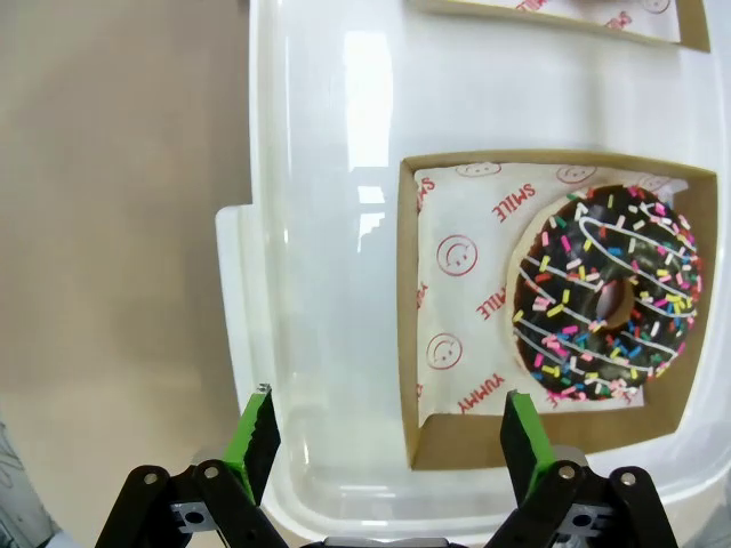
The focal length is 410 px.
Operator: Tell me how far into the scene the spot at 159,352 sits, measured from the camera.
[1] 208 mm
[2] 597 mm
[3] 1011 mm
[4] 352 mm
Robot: 1
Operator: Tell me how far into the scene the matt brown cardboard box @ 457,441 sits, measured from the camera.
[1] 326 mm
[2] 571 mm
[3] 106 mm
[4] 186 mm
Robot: 4
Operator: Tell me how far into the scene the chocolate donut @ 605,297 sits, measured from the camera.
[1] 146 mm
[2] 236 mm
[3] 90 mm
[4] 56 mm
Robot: 1
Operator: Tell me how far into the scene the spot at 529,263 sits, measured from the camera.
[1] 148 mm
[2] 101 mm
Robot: 1
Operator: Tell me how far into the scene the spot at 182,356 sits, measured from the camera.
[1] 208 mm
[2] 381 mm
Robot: 1
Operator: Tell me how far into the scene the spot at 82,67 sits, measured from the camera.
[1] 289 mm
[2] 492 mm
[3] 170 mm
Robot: 3
